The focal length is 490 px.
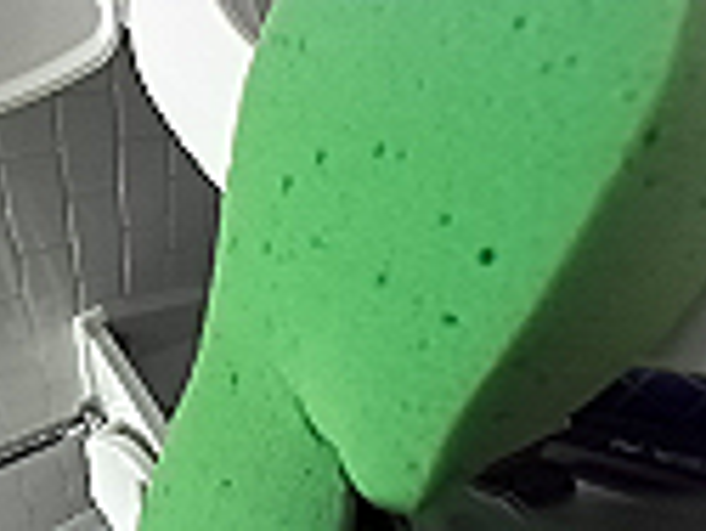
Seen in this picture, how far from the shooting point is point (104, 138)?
2.205 feet

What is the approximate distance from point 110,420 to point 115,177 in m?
0.424

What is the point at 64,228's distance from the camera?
27.61 inches

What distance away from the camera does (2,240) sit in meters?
0.644

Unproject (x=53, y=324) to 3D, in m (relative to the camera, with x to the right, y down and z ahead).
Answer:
(-0.497, 0.099, 0.775)

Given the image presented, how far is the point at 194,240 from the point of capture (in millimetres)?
888

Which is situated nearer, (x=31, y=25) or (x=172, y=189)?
(x=31, y=25)

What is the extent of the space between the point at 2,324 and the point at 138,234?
0.246m

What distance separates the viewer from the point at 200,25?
0.265m

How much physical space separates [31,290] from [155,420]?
281 mm

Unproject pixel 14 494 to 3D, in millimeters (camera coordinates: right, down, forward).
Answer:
(-660, 447, 897)

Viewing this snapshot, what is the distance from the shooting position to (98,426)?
831 millimetres

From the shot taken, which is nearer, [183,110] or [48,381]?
[183,110]

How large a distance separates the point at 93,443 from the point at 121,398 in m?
0.077

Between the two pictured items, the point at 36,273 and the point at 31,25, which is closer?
the point at 31,25

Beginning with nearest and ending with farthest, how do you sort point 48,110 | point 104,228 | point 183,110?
point 183,110 → point 48,110 → point 104,228

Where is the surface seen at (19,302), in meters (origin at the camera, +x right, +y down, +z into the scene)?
(-0.512, 0.057, 0.713)

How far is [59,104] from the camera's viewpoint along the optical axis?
0.605 metres

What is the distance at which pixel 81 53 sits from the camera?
12.44 inches

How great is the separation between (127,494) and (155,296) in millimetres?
338

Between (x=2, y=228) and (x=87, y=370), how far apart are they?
0.322 metres

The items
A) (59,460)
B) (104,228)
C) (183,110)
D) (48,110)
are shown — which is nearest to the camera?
(183,110)

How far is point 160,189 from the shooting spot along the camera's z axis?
2.558ft
